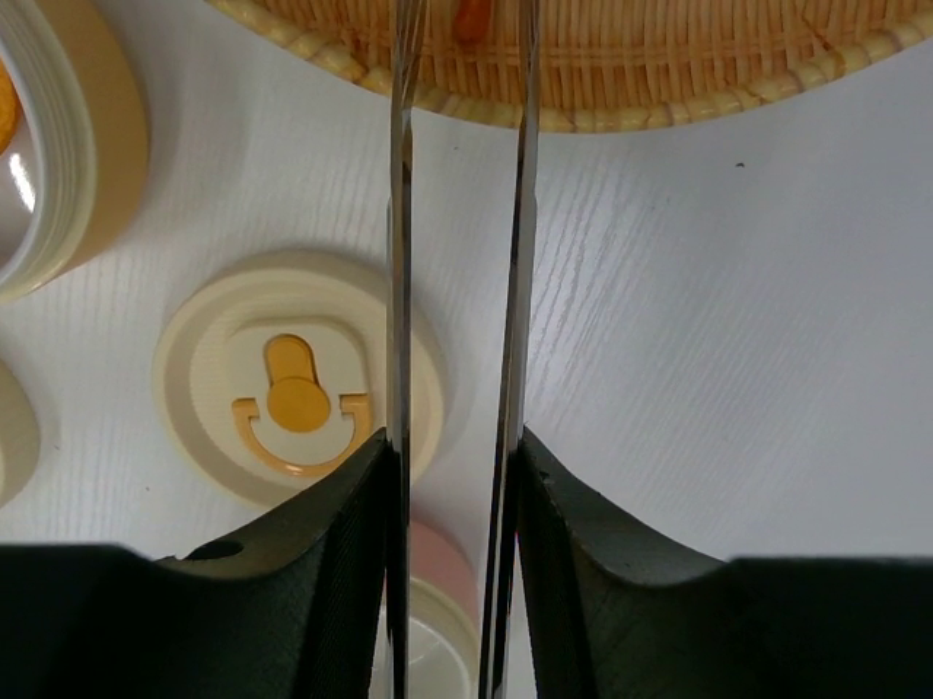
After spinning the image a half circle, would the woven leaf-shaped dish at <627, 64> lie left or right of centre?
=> left
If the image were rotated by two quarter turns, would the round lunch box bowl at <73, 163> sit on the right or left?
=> right
